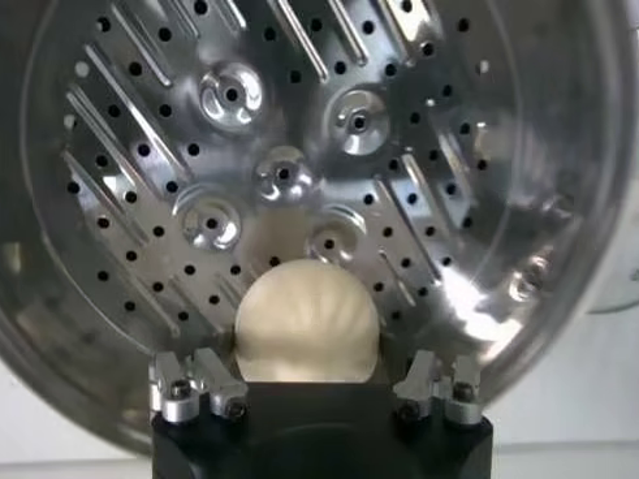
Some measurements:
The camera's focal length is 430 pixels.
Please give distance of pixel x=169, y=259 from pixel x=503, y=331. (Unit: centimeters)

approximately 19.3 centimetres

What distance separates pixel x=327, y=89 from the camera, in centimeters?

approximately 23.2 centimetres

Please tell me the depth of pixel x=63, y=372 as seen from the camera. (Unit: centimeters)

approximately 19.5 centimetres

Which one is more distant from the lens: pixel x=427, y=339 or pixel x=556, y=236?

pixel x=427, y=339

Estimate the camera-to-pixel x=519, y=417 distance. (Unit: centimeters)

approximately 54.1 centimetres

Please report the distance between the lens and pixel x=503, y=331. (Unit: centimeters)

approximately 23.9 centimetres

